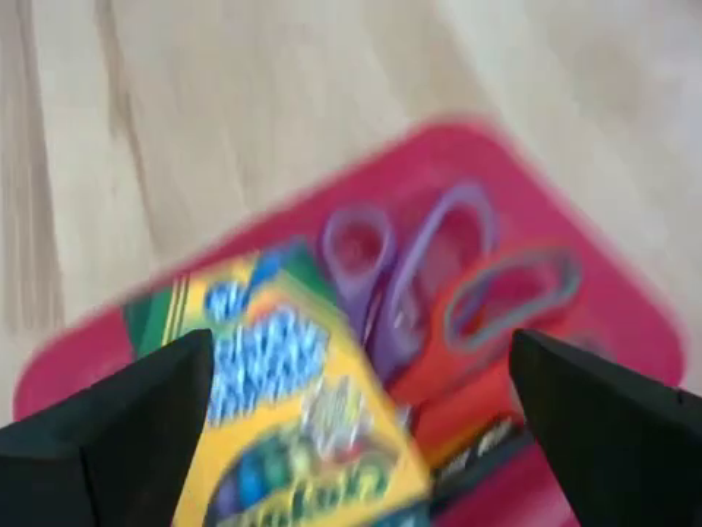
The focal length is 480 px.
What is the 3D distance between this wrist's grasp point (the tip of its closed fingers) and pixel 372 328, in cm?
7.8

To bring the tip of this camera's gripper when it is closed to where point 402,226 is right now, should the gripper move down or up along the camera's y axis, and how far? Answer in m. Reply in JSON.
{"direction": "up", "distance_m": 0.035}

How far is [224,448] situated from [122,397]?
0.257 ft

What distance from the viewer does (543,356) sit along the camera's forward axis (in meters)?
0.096

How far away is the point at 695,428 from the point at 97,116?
272 mm

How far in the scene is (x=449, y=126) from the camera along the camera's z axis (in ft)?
0.685

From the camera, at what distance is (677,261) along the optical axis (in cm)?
23.0

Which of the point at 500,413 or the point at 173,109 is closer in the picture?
the point at 500,413

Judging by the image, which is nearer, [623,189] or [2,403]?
[2,403]

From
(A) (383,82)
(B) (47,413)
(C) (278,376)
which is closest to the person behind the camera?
(B) (47,413)

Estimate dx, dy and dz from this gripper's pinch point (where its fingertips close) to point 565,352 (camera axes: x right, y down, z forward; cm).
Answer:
(3.9, -0.2, -1.5)

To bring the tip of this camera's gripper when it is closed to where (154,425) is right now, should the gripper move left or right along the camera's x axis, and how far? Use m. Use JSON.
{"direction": "left", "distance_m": 0.034}

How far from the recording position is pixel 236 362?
0.501 ft

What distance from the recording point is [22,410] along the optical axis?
15.1 centimetres

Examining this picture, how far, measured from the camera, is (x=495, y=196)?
210mm

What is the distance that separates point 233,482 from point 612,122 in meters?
0.251

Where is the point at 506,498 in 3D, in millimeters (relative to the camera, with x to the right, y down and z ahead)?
(54, 82, 169)

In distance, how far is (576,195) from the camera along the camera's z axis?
24.0cm

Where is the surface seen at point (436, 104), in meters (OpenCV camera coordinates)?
(0.045, -0.084, 0.256)

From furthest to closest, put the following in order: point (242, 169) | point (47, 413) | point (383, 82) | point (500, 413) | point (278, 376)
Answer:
point (383, 82)
point (242, 169)
point (500, 413)
point (278, 376)
point (47, 413)

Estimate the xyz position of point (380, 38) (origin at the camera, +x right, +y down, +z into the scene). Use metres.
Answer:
(0.016, -0.128, 0.272)

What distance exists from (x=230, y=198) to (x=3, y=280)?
0.111 meters

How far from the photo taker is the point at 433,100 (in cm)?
25.7

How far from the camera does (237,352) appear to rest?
0.507ft

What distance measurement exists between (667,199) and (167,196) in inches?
9.64

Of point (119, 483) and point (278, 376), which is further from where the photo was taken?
point (278, 376)

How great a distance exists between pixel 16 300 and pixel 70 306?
2.6cm
